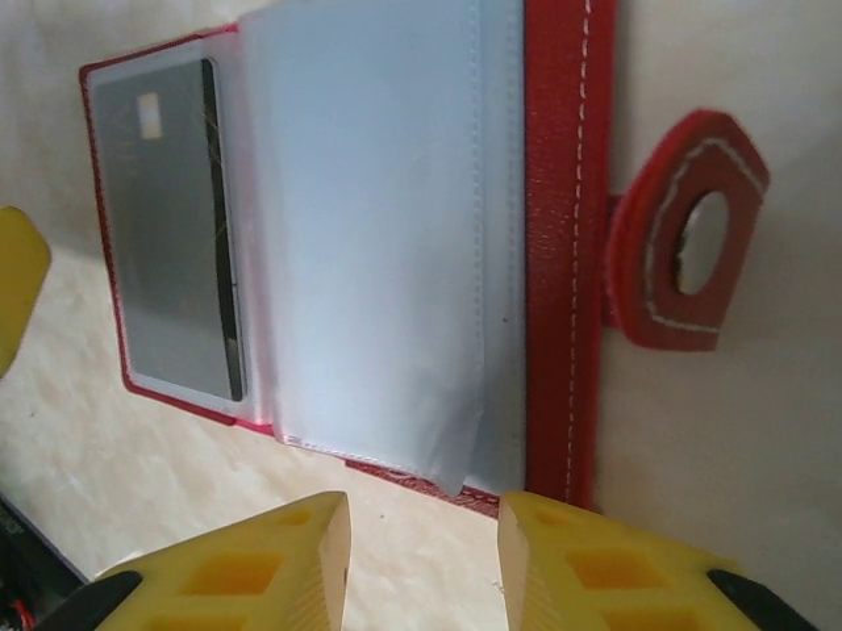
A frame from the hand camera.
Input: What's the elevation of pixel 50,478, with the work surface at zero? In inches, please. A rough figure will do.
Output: about 0 inches
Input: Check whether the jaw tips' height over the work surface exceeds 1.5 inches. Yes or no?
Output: no
